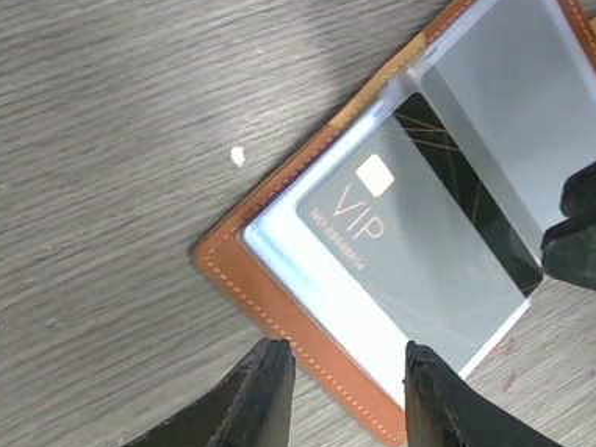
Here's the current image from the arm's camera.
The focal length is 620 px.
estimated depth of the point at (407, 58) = 19.7 cm
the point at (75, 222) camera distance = 17.2 cm
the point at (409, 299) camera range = 20.1 cm
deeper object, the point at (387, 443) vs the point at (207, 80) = the point at (387, 443)
